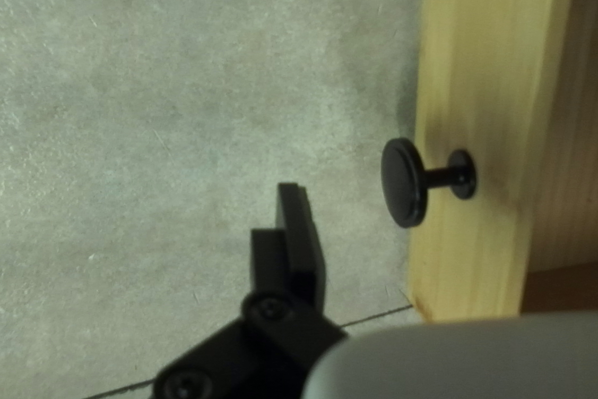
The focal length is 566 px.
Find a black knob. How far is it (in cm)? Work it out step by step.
Position in the image: (403, 182)
Edge pixels: (381, 183), (476, 183)
Size in the image = 476 - 381 = 95 px
Physical size ≈ 3.1 cm
Depth = focal length * physical size / size in the image = 566 * 3.1 / 95 = 18.5 cm
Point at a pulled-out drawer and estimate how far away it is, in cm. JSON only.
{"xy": [486, 38], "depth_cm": 16.9}
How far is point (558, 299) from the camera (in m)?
0.247
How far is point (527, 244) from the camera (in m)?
0.171
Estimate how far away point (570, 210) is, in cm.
25.2
